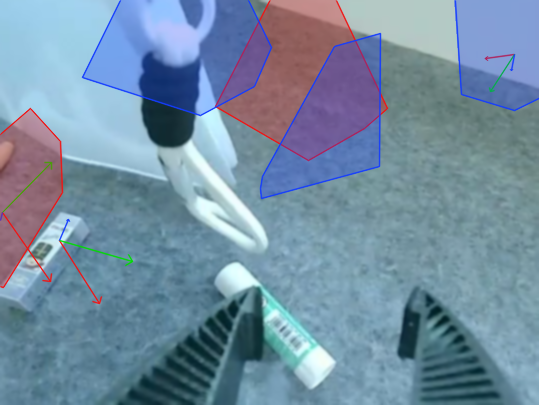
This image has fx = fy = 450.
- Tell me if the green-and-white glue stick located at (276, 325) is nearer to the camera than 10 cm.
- No
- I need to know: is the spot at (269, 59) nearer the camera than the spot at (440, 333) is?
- No
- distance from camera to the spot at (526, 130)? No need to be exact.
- 37 cm
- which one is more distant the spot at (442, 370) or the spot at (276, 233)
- The spot at (276, 233)
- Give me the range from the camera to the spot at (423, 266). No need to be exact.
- 29 cm
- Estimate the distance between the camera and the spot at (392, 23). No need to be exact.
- 43 cm
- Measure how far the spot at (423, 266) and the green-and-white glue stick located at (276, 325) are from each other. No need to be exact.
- 11 cm
